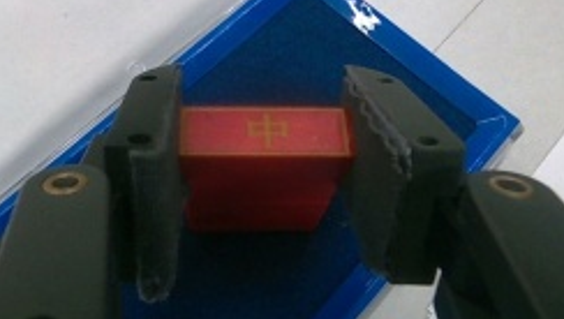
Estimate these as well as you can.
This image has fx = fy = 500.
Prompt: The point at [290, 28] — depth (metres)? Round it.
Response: 0.15 metres

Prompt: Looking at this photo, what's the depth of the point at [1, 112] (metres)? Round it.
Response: 0.14 metres

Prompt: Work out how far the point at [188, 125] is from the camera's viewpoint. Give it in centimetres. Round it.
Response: 10 centimetres

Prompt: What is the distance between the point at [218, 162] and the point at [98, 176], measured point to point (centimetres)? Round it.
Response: 3 centimetres

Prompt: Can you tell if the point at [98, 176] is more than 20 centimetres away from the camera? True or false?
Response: False

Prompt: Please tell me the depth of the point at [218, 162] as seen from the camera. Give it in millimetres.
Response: 99 millimetres

